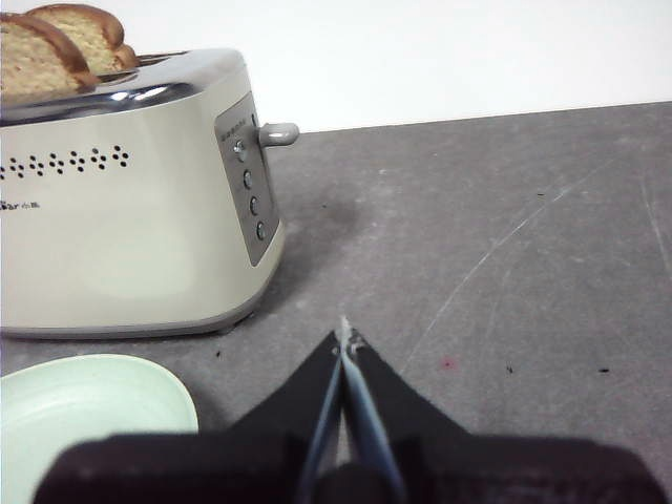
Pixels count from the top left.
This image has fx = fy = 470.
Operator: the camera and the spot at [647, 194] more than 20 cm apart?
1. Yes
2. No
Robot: 1
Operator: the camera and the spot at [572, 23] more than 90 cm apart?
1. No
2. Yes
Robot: 1
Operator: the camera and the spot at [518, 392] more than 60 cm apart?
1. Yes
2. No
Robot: 2
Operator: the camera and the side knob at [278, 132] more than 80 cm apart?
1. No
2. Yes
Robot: 1
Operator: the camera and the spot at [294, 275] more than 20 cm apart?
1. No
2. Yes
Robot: 2
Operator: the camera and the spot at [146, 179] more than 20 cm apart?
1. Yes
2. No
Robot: 1
